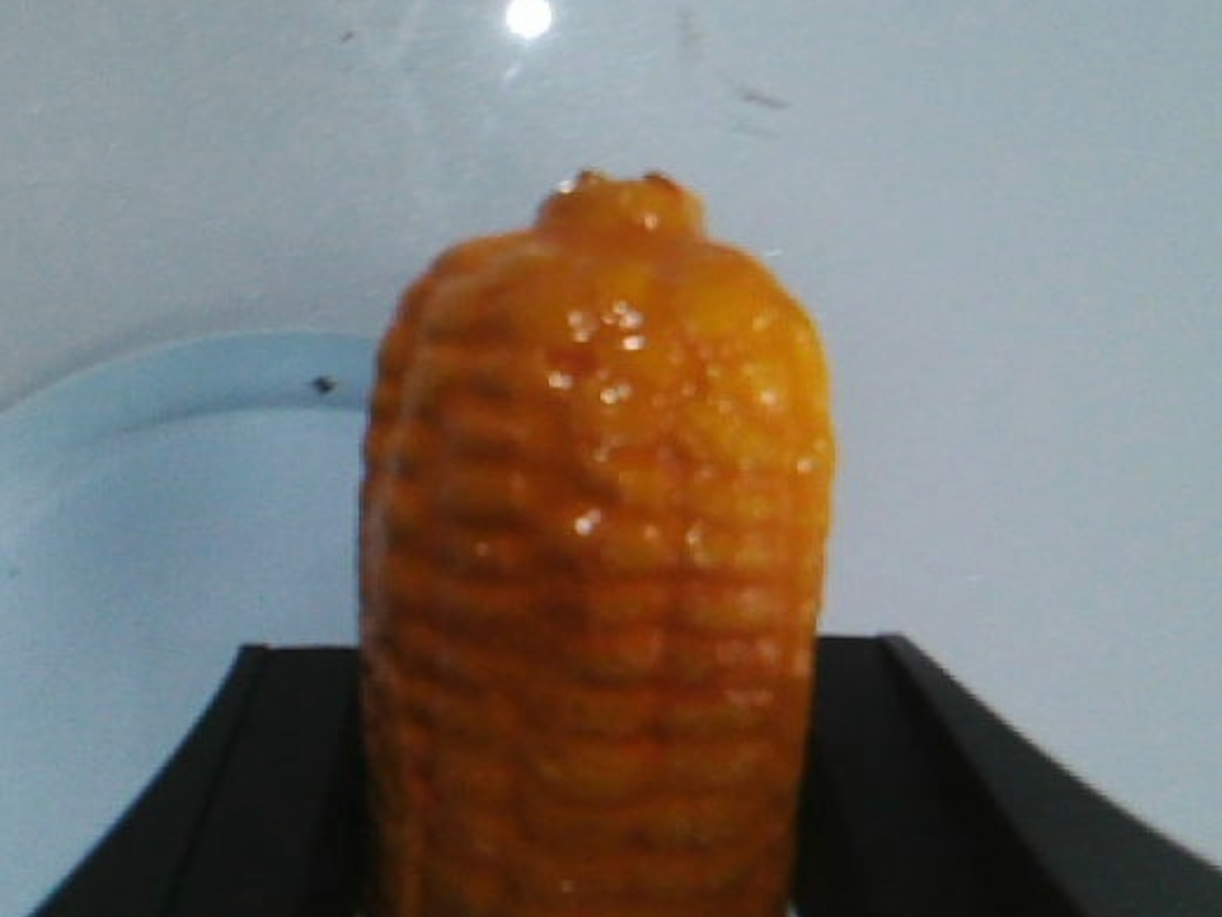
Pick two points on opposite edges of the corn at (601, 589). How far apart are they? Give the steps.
Real size ≈ 3.8 cm
Endpoints: (362, 589), (819, 589)
Apparent size = 819 − 362 = 457 px
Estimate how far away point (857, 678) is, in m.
0.105
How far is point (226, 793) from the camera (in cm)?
8.8
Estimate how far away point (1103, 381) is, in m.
0.259
